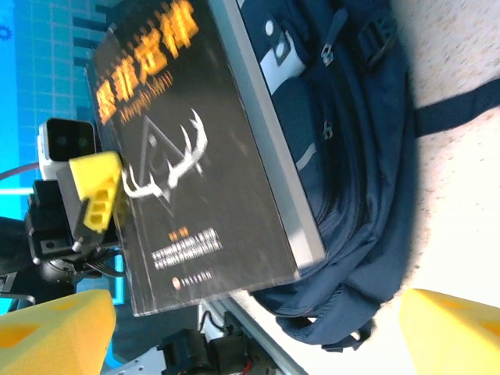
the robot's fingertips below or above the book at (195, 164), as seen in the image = below
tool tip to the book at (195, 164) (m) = 0.107
